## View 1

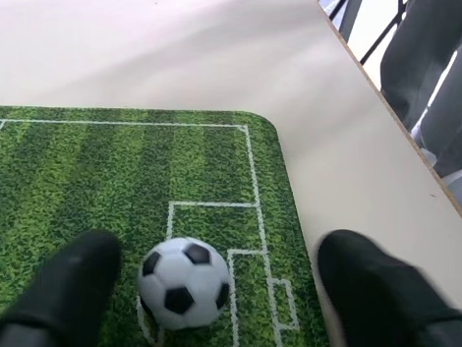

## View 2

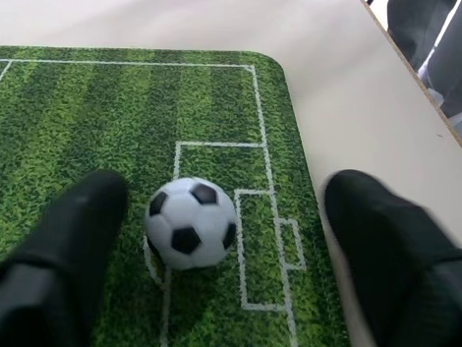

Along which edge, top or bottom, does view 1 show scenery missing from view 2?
top

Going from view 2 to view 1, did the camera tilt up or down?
up

